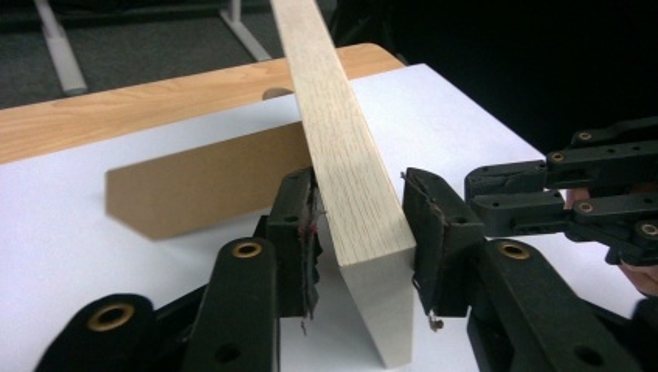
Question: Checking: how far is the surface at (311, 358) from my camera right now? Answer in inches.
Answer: 9.1

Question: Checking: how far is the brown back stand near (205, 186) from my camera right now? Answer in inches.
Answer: 10.6

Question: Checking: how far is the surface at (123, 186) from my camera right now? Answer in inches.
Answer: 10.7

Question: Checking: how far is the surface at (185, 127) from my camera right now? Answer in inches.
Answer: 13.6

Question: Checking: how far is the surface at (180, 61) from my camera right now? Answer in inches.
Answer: 55.9

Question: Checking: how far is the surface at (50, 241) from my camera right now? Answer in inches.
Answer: 9.6

